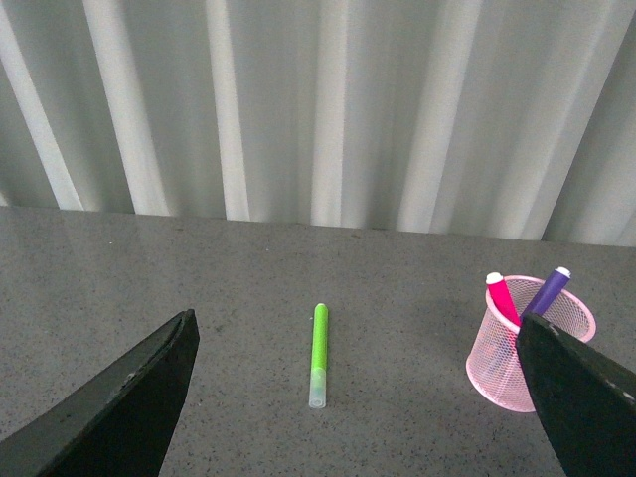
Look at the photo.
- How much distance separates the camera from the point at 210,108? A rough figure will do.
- 60 cm
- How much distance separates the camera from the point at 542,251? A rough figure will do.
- 63 cm
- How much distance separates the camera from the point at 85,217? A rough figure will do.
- 66 cm
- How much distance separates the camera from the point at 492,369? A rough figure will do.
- 37 cm
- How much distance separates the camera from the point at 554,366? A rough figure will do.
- 9 cm
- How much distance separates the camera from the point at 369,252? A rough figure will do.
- 60 cm
